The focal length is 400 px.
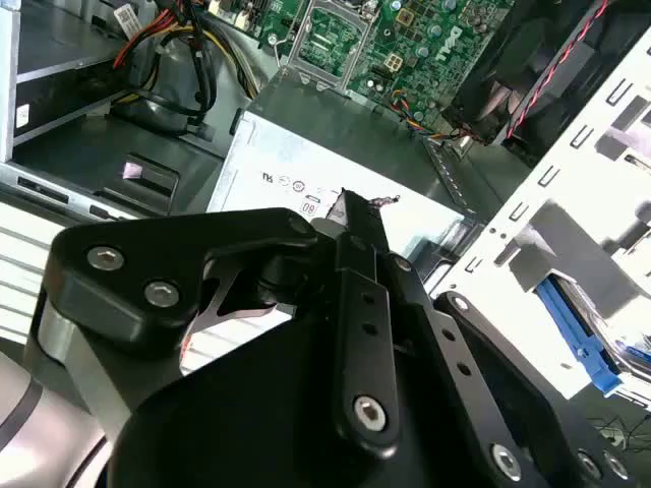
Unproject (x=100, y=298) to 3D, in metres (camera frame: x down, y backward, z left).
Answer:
(0.010, -0.068, 0.038)

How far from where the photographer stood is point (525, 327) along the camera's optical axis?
18.74 inches

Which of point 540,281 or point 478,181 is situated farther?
point 540,281

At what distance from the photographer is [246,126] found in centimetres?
20.2

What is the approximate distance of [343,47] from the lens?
305 millimetres

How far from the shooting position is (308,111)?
0.25 metres

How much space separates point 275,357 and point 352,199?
0.289 ft

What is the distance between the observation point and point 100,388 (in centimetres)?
6.8

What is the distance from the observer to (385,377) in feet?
0.23

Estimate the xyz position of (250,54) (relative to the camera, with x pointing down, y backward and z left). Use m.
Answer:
(-0.150, -0.321, 0.059)

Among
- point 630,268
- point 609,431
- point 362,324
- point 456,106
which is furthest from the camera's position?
point 609,431

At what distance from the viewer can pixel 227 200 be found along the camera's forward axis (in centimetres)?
22.4

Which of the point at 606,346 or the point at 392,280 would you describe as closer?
the point at 392,280

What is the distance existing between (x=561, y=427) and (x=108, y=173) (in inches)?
11.30

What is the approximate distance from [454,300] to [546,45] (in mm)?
157

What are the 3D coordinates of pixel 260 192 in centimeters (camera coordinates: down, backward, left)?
(-2.7, -22.1, 3.5)

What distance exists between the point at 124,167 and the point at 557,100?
22.3 centimetres

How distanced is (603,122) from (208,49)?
0.27 meters

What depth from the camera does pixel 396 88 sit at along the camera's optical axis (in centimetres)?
32.0

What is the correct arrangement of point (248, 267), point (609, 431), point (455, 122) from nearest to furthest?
point (248, 267) → point (455, 122) → point (609, 431)

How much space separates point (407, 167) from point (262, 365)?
0.658 feet

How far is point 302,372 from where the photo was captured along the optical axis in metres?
0.07

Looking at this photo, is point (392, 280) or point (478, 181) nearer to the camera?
point (392, 280)
